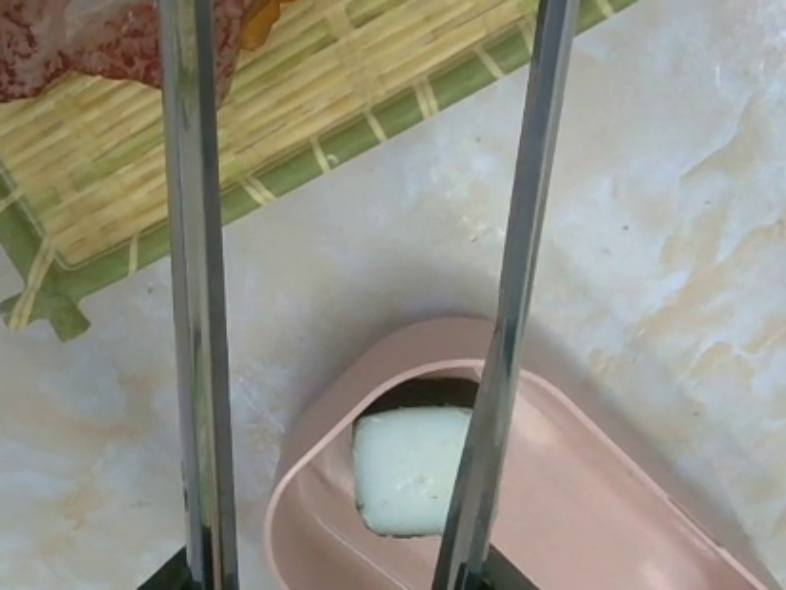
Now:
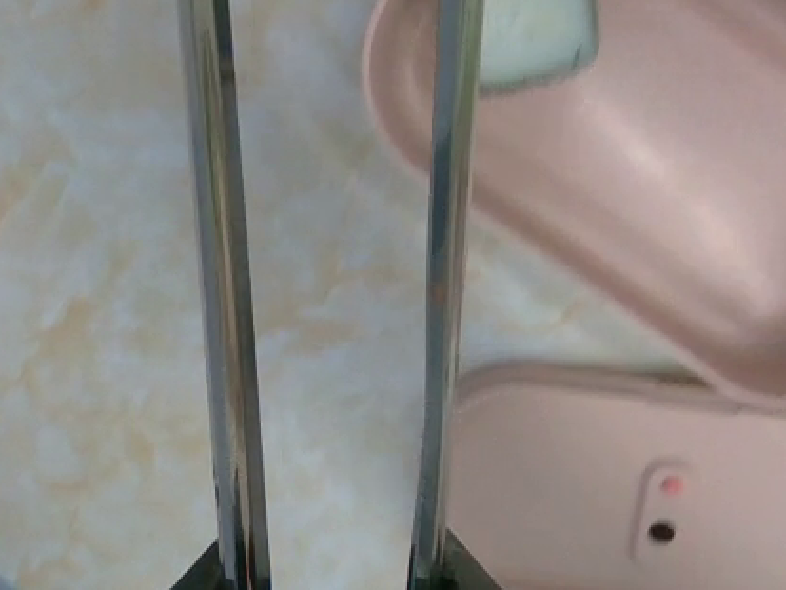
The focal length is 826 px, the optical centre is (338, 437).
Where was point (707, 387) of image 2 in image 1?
out of view
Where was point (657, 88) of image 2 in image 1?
[536, 510]
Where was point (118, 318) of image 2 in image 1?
out of view
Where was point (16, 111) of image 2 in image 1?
out of view
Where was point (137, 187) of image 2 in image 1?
out of view
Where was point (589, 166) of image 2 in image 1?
hidden
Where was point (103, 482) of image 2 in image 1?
out of view
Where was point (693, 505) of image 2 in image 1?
out of view
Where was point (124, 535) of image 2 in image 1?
out of view
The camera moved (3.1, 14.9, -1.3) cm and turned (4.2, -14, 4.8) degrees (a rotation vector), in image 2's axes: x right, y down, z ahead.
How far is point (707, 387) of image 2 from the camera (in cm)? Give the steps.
In image 1: out of view, so can't triangulate
Depth by eye ~ 29.8 cm
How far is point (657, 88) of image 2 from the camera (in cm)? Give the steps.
In image 1: (536, 510)
Lens distortion: small
With the camera's turn undone = (536, 510) rotated by (-4.2, 14, -4.8) degrees = (779, 554)
Parallax in y = 554 - 88 = 466 px
Pixels from centre = 554 - 437 = 117 px
Depth = (focal length * move down - pixels from centre * move ahead) / parallax = (826 * 14.9 - 117 * (-1.3)) / 466 = (12307.4 - (-152.1)) / 466 = 12459.5 / 466 = 26.7 cm
